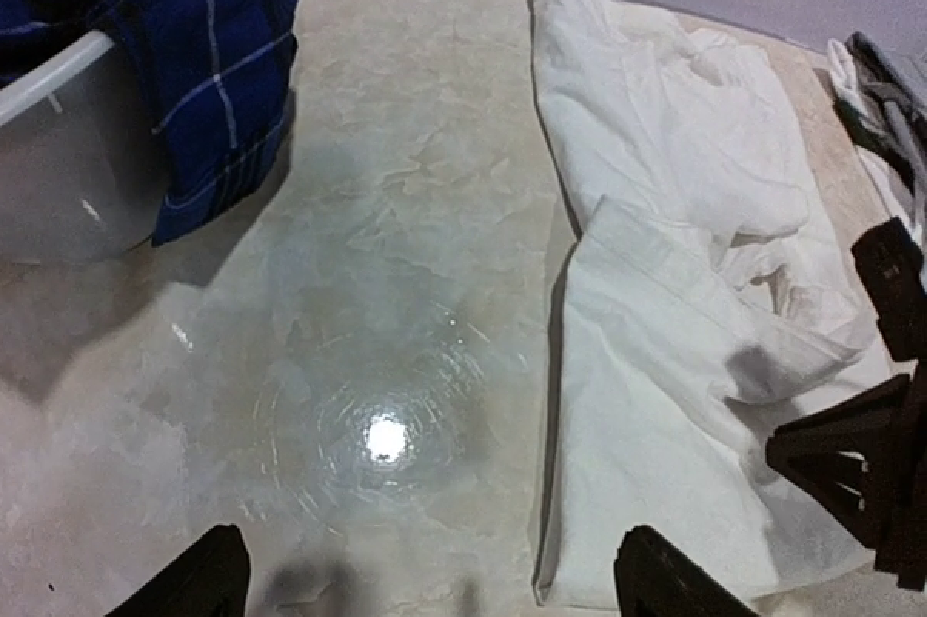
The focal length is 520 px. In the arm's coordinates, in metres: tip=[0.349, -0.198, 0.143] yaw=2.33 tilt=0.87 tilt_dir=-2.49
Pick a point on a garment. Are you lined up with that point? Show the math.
Garment: pixel (196, 2)
Where the gripper would land if lowered vertically: (390, 535)
Gap right in the picture ≈ -0.088 m
Gap up in the picture ≈ 0.173 m
Picture right, in the arm's axes = (cos(yaw), sin(yaw)) = (cos(2.33), sin(2.33)) = (-0.688, 0.725)
Picture up, in the arm's axes = (-sin(yaw), cos(yaw)) = (-0.725, -0.688)
Move = gap right × picture right + gap up × picture up = -0.088 × (-0.688, 0.725) + 0.173 × (-0.725, -0.688) = (-0.065, -0.183) m
New position = tip + move = (0.349, -0.198) + (-0.065, -0.183) = (0.284, -0.381) m
Distance to move = √((-0.065)² + (-0.183)²) = 0.194 m
Lined up (within 0.02 m)? 0.194 ≥ 0.02, so no
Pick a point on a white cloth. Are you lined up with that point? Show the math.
White cloth: pixel (716, 322)
Where the gripper would land if lowered vertically: (390, 535)
Gap right in the picture ≈ 0.177 m
Gap up in the picture ≈ 0.104 m
Picture right, in the arm's axes = (cos(yaw), sin(yaw)) = (cos(2.33), sin(2.33)) = (-0.688, 0.725)
Picture up, in the arm's axes = (-sin(yaw), cos(yaw)) = (-0.725, -0.688)
Move = gap right × picture right + gap up × picture up = 0.177 × (-0.688, 0.725) + 0.104 × (-0.725, -0.688) = (-0.197, 0.057) m
New position = tip + move = (0.349, -0.198) + (-0.197, 0.057) = (0.152, -0.141) m
Distance to move = √((-0.197)² + 0.057²) = 0.205 m
Lined up (within 0.02 m)? 0.205 ≥ 0.02, so no
